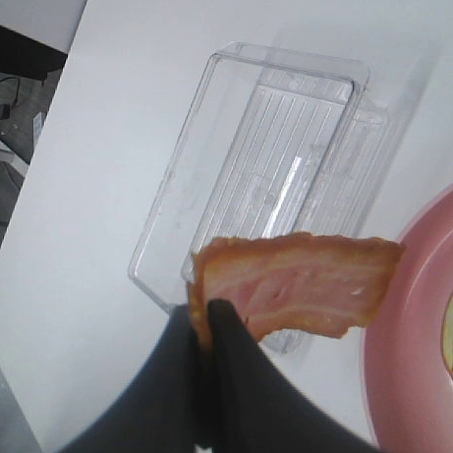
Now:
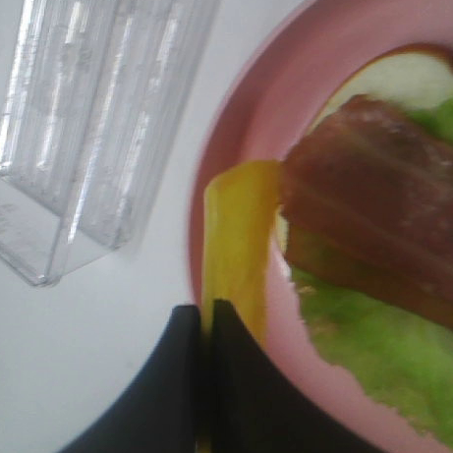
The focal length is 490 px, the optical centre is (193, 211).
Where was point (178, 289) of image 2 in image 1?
[337, 395]
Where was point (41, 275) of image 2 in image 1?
hidden
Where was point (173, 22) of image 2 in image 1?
[350, 179]
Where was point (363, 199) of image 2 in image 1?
out of view
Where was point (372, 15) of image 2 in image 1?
out of view
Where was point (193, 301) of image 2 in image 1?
[361, 399]
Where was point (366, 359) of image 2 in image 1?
out of view
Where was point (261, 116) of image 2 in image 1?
[430, 253]
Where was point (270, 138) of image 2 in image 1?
[437, 271]
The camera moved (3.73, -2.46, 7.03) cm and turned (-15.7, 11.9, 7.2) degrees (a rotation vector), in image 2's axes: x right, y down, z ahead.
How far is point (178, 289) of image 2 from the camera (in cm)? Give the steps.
Match in image 1: (337, 395)
Lens distortion: small
With the camera's turn undone = (337, 395) rotated by (15.7, -11.9, -7.2) degrees = (238, 237)
Parallax in x = 238 - 178 = 60 px
Pixels from centre = 238 - 193 = 45 px
Depth = (focal length * move right - pixels from centre * move ahead) / parallax = (490 * 3.73 - 45 * 7.03) / 60 = (1827.7 - 316.35) / 60 = 1511.35 / 60 = 25.2 cm
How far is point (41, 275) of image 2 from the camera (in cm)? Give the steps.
Match in image 1: hidden, so can't triangulate
Depth ~ 24.3 cm
